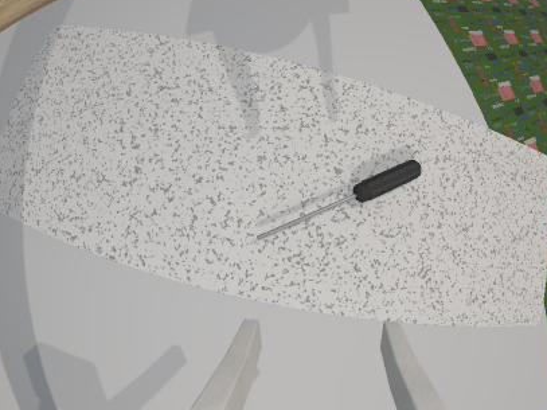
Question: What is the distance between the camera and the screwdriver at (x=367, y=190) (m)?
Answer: 0.233 meters.

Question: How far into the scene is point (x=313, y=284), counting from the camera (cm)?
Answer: 23.8 centimeters.

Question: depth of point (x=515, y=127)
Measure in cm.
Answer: 113.7 centimeters.

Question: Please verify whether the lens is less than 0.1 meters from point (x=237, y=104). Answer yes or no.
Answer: No.

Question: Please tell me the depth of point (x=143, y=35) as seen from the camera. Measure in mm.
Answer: 259 millimeters.

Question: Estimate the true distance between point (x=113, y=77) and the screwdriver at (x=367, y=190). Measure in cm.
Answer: 25.0 centimeters.

